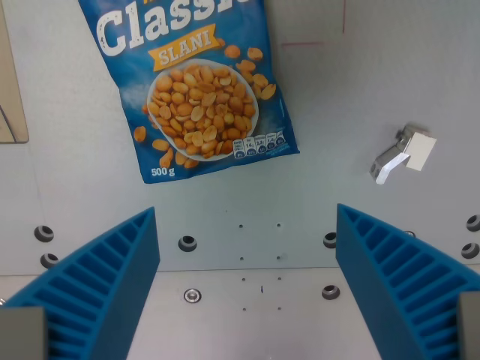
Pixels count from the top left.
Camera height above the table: 37.8 cm
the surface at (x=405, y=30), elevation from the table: 0.0 cm
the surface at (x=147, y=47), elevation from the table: 3.2 cm
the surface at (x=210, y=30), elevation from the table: 3.8 cm
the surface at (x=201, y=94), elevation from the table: 3.2 cm
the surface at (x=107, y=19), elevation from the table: 3.0 cm
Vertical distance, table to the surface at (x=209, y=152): 2.5 cm
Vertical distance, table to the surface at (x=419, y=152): 2.1 cm
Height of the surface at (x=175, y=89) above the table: 3.3 cm
